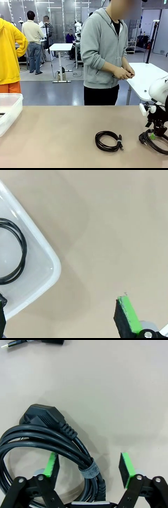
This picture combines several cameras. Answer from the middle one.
### What is the distance between the camera and pixel column 74, row 305 (inches)? Format: JSON
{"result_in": 17.1}

### What's the depth of pixel column 105, row 250 in this frame (inches)? Format: JSON
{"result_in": 17.4}

### depth from camera for pixel column 72, row 337
Answer in inches. Format: JSON
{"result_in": 16.8}

### How far away from the viewer does pixel column 52, row 208 sit (inches)? Format: JSON
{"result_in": 17.7}

